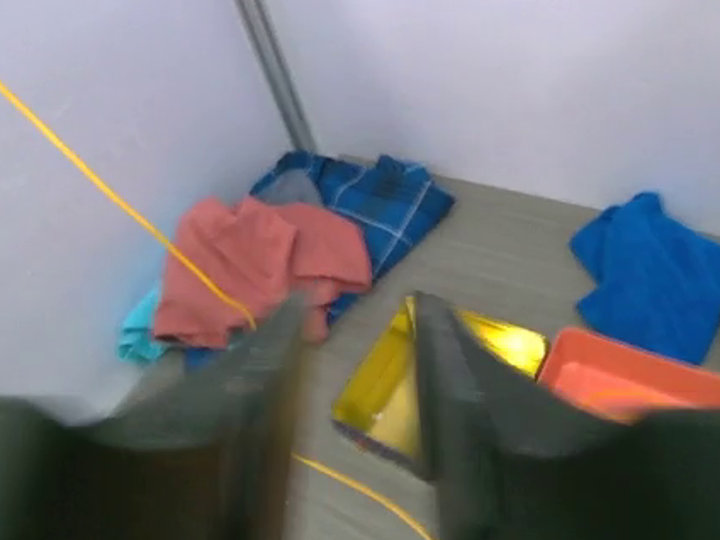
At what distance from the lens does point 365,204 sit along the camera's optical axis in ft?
2.853

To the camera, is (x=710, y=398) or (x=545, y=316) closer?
(x=710, y=398)

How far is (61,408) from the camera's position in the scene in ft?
2.741

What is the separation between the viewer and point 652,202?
0.743m

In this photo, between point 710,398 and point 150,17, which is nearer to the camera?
point 710,398

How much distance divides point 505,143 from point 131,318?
1.701 ft

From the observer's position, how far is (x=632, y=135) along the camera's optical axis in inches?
28.28

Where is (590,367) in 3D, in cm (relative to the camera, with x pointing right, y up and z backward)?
(23.4, -9.9, -67.7)

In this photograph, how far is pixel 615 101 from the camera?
0.697m

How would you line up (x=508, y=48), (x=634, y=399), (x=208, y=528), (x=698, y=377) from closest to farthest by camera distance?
1. (x=208, y=528)
2. (x=698, y=377)
3. (x=634, y=399)
4. (x=508, y=48)

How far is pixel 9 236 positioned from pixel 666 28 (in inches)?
27.72

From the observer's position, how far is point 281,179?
35.87 inches

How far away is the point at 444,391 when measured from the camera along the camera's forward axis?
0.326 feet

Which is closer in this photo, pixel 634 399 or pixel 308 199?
pixel 634 399

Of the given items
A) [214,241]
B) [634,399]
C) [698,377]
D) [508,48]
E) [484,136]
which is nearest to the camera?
[698,377]

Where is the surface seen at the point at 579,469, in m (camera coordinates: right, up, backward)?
(0.015, -0.013, -0.045)

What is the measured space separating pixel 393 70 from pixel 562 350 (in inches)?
16.31

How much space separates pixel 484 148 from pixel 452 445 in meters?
0.803

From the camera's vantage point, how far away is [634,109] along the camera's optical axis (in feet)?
2.274

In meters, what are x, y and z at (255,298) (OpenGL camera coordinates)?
(-0.118, -0.031, -0.763)

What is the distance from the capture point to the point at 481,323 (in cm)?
70.5

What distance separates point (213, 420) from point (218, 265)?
2.321 feet

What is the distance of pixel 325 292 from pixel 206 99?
0.317 m
